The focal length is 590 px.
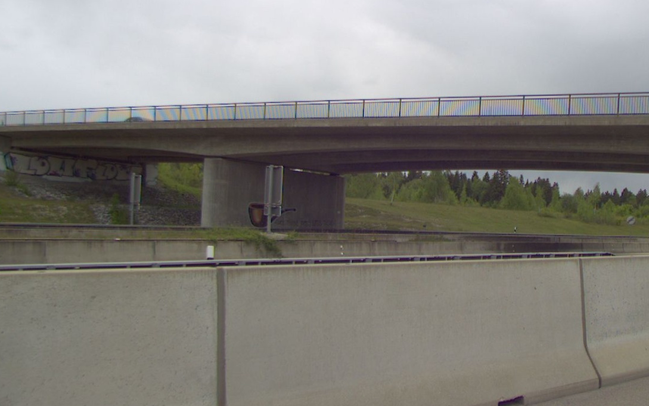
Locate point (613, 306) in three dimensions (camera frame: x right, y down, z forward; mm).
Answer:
(2910, 1000, 5561)

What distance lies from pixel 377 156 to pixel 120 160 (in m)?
32.3

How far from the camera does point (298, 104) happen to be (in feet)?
129

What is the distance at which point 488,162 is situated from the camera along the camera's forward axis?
1750 inches

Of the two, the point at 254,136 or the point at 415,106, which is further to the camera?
the point at 254,136

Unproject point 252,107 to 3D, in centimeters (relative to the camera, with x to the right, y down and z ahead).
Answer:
(-476, -626, 4132)

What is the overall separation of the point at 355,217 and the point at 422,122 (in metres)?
34.8

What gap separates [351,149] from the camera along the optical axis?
3998cm

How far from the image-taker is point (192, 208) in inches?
2206

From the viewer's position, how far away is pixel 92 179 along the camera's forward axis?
61.9 meters

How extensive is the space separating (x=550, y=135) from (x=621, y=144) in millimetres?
3910

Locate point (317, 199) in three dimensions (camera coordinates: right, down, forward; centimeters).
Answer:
(-50, -26, 5043)

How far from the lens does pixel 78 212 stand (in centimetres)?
4751

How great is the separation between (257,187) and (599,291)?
4225 cm

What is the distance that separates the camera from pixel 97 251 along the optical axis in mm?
21156

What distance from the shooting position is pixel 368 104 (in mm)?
36547

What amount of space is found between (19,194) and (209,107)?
20253 millimetres

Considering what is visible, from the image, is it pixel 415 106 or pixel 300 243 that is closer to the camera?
pixel 300 243

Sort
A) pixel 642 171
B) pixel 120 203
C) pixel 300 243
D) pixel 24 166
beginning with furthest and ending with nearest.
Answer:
pixel 24 166, pixel 120 203, pixel 642 171, pixel 300 243

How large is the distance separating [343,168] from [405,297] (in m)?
47.1

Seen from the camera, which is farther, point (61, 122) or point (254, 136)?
point (61, 122)

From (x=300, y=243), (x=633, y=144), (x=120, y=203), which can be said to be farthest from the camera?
(x=120, y=203)

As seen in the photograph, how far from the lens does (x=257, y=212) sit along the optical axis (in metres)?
47.0
